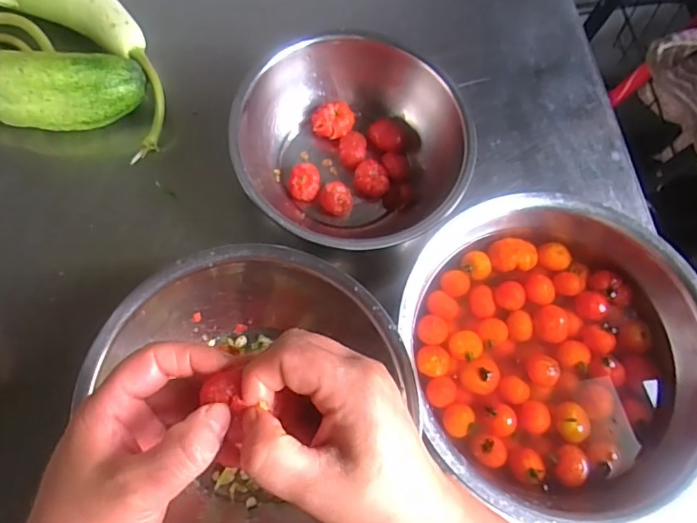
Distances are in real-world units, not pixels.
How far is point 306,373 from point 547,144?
43.8 cm

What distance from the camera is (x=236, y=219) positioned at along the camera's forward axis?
0.497 metres

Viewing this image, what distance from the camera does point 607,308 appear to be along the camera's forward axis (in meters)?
0.473

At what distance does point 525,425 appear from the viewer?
438 mm

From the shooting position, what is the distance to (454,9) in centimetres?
60.2

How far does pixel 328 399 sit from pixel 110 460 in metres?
0.100

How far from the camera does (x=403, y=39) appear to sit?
60.2cm

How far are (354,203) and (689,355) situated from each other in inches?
12.21

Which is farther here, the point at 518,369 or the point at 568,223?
the point at 568,223

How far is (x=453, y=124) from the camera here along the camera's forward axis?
1.608 feet

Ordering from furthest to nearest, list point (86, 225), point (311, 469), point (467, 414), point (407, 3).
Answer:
point (407, 3)
point (86, 225)
point (467, 414)
point (311, 469)

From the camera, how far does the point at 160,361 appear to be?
0.256m

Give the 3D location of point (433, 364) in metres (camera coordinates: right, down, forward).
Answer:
(0.069, 0.084, 0.442)

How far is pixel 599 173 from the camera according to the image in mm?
566

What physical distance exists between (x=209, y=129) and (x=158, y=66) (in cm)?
10.2

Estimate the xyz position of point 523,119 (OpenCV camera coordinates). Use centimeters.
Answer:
(18.9, -15.6, 58.2)

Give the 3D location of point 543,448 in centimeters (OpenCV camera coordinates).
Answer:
(15.5, 15.0, 44.3)

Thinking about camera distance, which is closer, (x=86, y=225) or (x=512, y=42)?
(x=86, y=225)

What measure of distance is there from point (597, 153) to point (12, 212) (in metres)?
0.600

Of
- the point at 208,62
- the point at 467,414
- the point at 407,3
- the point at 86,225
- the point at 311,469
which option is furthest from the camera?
the point at 407,3

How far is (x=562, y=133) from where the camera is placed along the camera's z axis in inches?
22.86

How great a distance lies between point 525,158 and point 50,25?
0.529 meters

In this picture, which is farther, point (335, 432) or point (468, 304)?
point (468, 304)
